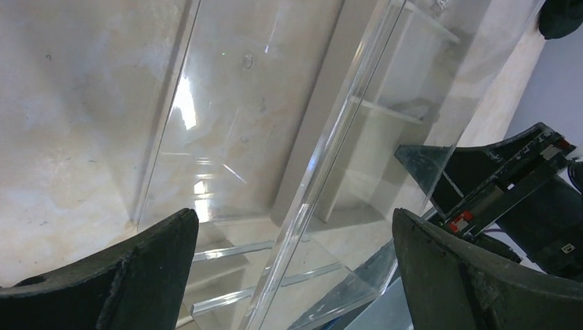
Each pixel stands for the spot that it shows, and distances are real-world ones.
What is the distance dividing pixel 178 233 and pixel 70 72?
8.6 centimetres

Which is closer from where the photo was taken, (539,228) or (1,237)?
(1,237)

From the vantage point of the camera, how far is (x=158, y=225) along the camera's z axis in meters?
0.12

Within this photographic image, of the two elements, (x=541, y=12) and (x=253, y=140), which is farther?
(x=541, y=12)

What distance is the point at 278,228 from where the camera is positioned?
300mm

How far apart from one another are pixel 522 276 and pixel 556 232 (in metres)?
0.21

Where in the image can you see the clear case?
[269,101]

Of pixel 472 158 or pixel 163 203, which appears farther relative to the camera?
pixel 472 158

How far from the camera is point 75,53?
0.470 ft

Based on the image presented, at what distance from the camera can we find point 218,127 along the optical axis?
0.687 ft

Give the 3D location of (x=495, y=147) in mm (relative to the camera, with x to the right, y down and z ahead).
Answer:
(163, -14, 269)

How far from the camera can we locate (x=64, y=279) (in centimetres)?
7.2

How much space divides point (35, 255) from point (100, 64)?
10.2cm

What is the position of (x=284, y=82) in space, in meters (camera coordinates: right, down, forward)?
(-0.005, -0.055, 0.228)

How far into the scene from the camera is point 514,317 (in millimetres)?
65

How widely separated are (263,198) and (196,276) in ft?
0.25

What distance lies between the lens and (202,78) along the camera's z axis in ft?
0.61

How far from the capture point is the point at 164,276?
11.1 centimetres
